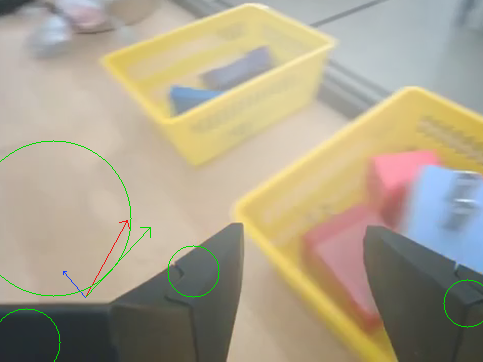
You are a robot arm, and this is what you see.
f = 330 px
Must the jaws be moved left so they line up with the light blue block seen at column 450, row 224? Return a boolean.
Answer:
False
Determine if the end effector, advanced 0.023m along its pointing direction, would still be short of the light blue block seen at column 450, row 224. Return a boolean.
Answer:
True
